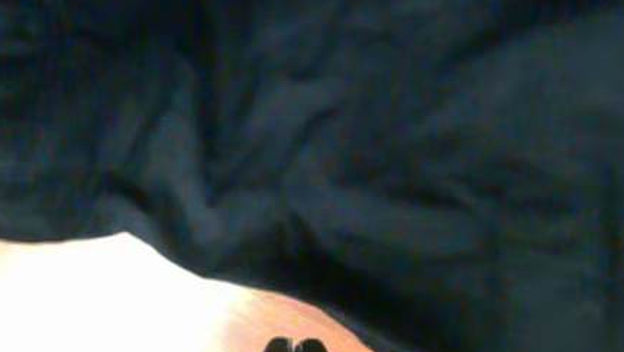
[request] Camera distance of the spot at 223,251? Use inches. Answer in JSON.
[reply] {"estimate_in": 9.5}
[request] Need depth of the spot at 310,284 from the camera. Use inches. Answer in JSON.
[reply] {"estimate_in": 8.9}
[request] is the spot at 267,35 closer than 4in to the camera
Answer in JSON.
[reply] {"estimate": false}
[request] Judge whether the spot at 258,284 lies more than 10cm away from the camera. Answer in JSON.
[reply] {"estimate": true}
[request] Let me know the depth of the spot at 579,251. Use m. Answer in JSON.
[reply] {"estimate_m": 0.185}
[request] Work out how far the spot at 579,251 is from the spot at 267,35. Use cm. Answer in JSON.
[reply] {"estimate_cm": 16.3}
